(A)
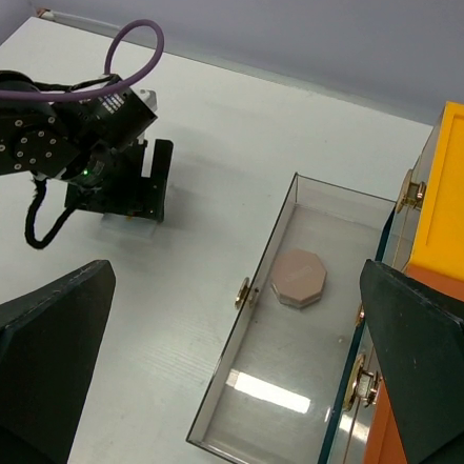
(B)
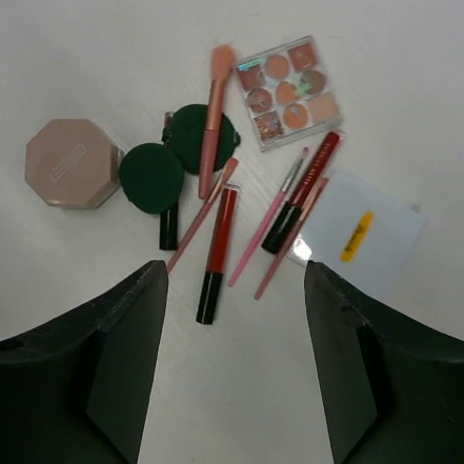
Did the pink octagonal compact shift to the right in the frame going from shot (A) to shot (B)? No
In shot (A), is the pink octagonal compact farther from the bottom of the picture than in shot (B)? No
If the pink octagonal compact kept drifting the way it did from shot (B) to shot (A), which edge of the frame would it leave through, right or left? Right
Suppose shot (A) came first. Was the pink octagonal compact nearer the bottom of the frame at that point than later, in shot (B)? Yes
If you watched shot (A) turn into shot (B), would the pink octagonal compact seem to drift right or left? Left
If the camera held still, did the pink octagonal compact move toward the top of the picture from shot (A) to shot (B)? Yes
